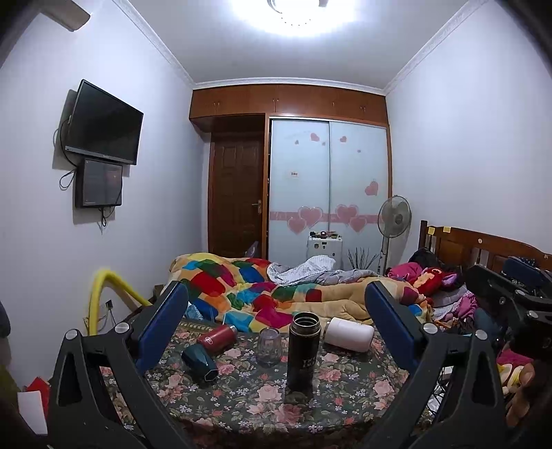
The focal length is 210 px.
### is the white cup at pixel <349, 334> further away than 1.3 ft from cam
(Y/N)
Y

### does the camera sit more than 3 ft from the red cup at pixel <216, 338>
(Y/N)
N

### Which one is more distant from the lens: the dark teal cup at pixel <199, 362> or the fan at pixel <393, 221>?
The fan

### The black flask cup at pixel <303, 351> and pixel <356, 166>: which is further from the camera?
Pixel <356, 166>

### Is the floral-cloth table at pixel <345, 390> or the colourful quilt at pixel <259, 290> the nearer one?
The floral-cloth table

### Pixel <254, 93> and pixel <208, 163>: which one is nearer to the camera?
Pixel <254, 93>

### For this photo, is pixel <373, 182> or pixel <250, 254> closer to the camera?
Pixel <373, 182>

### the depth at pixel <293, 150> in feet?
Approximately 7.8 ft

